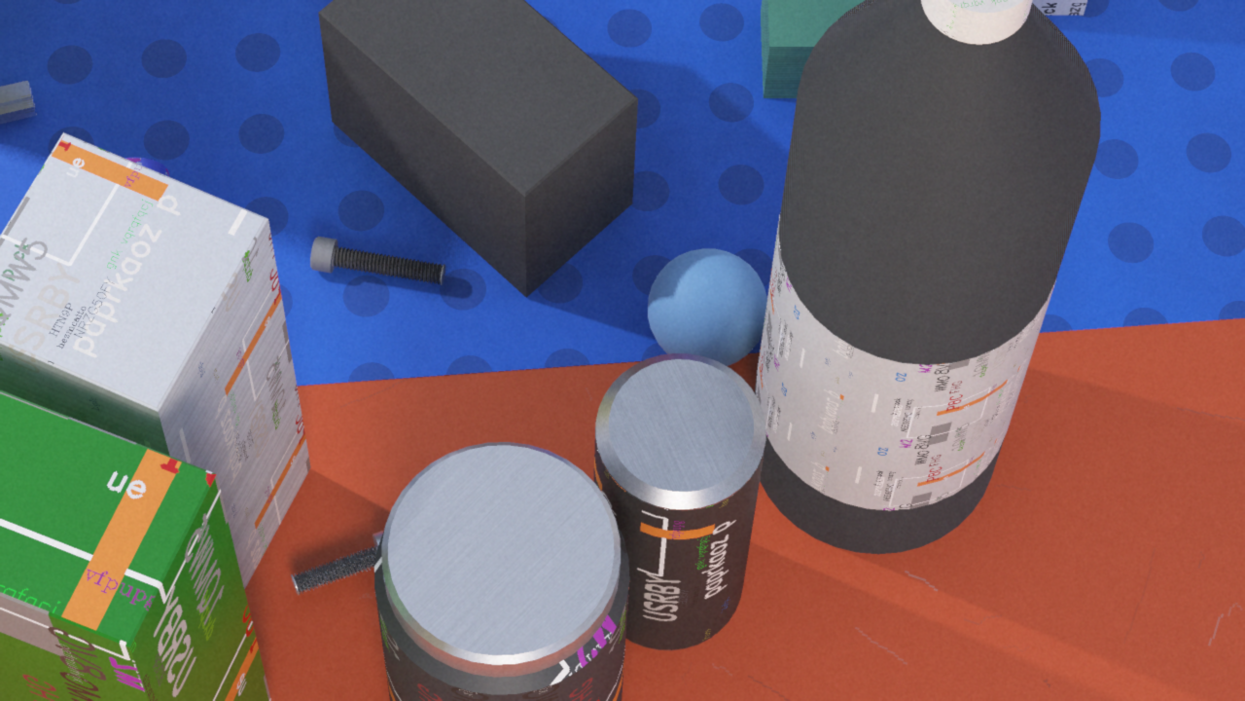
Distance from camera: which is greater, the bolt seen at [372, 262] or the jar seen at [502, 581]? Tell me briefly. The bolt is further.
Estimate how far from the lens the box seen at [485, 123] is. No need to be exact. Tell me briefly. It's about 107 centimetres away.
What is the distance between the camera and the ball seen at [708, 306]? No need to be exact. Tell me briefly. Depth: 109 centimetres.
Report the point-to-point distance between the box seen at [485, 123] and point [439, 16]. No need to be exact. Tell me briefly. Close to 5 centimetres.
